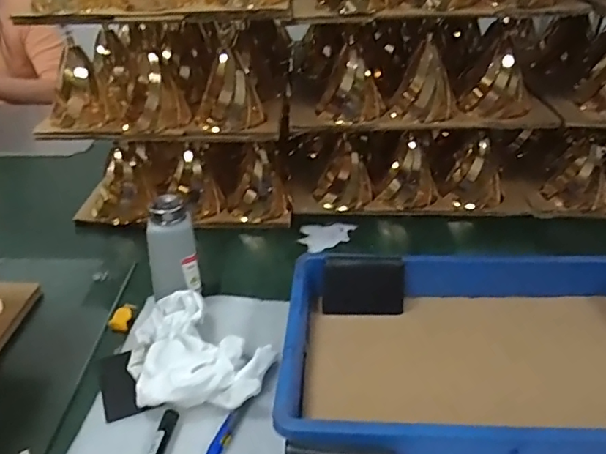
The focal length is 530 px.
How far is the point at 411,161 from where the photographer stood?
776 millimetres

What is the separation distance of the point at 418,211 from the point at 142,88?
0.420 m

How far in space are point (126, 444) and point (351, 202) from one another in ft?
1.490

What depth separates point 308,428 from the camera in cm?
39.7

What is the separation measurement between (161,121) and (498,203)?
0.492 meters

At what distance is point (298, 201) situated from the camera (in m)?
0.804

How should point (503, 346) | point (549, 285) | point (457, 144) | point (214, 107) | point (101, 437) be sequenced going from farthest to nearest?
1. point (457, 144)
2. point (214, 107)
3. point (549, 285)
4. point (503, 346)
5. point (101, 437)

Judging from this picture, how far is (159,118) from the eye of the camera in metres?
0.685

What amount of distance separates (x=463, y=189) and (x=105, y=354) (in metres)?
0.550

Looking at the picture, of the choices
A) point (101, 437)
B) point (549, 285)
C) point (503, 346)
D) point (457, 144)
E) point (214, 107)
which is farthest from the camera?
point (457, 144)

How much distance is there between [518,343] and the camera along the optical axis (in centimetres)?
51.2

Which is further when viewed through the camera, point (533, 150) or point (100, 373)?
point (533, 150)

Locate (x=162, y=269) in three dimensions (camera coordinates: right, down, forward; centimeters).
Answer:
(-15.4, 4.7, 58.0)

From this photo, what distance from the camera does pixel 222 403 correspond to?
48.5 centimetres

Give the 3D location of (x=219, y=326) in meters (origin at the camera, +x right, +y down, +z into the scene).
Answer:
(-0.093, 0.110, 0.585)

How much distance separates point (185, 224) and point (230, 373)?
0.181 metres

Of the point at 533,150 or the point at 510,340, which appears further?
the point at 533,150

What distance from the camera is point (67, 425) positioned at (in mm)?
476

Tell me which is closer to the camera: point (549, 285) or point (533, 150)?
point (549, 285)

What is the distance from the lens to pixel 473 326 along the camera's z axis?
0.531m

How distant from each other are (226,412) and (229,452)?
0.040 meters

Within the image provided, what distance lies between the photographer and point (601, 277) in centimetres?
54.6

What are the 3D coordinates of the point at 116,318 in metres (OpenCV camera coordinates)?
(-0.204, 0.100, 0.577)
